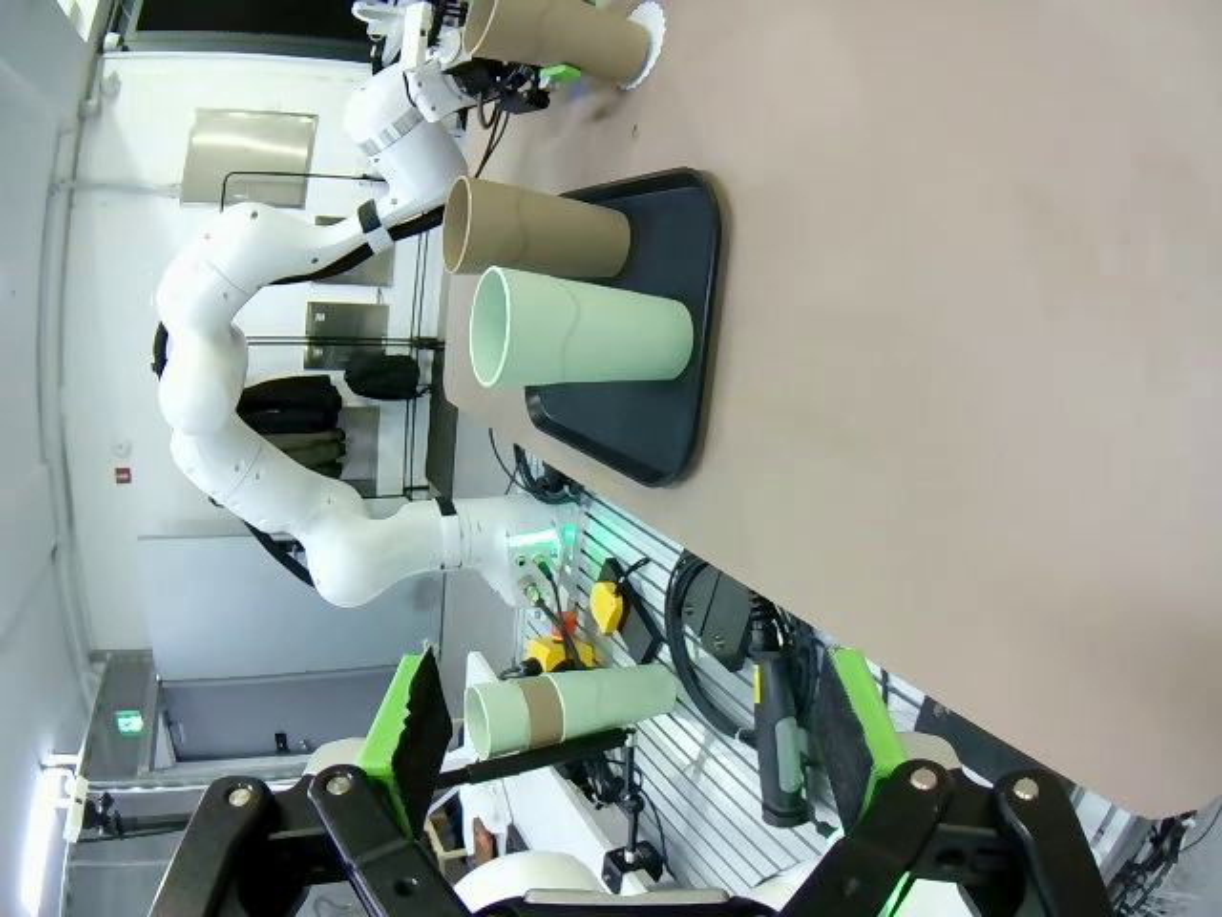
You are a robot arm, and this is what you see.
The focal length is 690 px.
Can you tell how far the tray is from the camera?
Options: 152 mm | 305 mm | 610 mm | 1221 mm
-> 610 mm
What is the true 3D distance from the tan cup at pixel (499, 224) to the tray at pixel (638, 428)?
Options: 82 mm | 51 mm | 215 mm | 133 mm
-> 215 mm
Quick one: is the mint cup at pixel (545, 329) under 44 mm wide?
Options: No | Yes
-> No
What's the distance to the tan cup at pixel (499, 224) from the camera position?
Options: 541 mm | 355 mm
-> 541 mm
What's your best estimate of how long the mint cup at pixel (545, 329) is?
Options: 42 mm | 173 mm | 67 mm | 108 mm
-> 173 mm
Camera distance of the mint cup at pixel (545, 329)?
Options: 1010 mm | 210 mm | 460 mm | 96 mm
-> 460 mm
